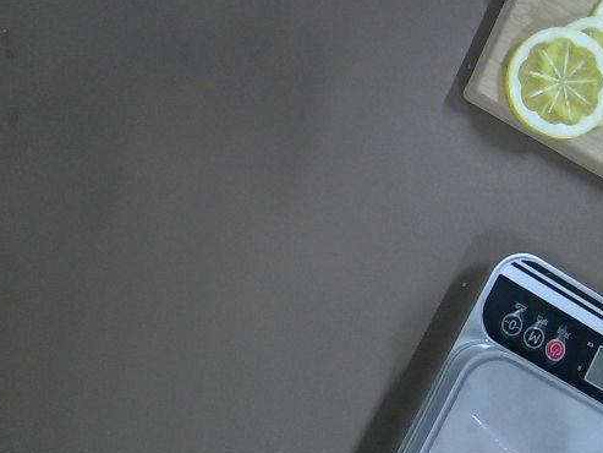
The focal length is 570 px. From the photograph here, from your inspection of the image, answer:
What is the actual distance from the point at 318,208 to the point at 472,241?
0.090m

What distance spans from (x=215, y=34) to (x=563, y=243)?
0.738ft

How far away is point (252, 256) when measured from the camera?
0.982ft

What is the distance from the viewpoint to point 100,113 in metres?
0.290

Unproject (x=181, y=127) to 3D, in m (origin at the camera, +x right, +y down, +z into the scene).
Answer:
(-0.061, -0.050, 0.296)

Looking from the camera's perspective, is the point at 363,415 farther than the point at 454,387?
Yes

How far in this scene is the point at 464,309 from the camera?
1.004 ft

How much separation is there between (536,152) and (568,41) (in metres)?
0.060

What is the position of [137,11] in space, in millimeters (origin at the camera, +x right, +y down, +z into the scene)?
(-82, -108, 294)

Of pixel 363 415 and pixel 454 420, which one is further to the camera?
pixel 363 415

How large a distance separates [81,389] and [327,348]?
127mm

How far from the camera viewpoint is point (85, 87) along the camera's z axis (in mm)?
289

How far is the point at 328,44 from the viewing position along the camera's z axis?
30.9 centimetres

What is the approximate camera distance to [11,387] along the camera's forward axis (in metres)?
0.280

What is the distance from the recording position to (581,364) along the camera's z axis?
0.303m

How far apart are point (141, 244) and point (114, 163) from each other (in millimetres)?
43

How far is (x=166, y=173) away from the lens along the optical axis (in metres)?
0.294

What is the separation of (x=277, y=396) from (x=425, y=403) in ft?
0.254

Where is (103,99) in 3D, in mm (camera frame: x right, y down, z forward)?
(-99, -63, 290)

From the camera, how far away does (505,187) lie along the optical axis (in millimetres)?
322
